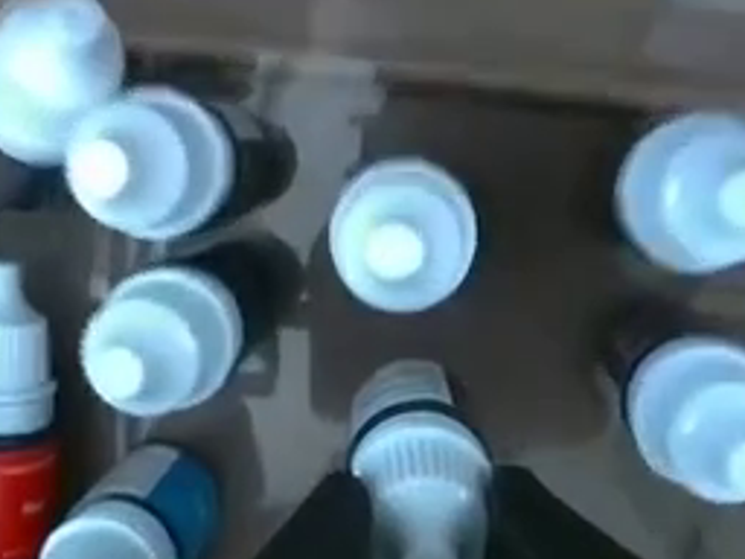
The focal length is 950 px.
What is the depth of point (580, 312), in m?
0.149
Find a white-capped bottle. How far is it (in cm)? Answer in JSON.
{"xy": [48, 59], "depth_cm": 10.6}
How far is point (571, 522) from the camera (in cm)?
9.0
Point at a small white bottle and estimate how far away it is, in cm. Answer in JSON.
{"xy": [708, 187], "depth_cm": 10.0}
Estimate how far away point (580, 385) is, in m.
0.152
